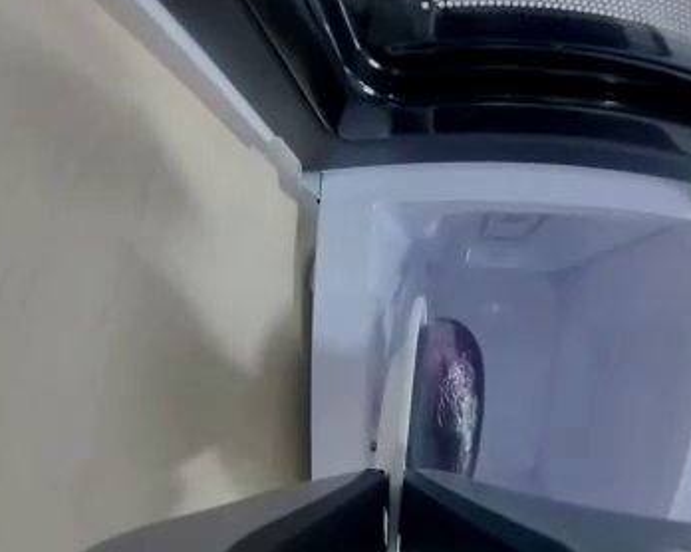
From this vantage point, how far off is point 189,128 in centimetres? A rough figure will do.
12
From this vantage point, how far off is the eggplant seen at 451,396 in centimetres? A rough figure will do.
13
From this vantage point, how far off is point 177,90 in centimetres? A rough figure will do.
11
From this vantage point, how far off is point 209,290 in centimetres? A rough figure will do.
13
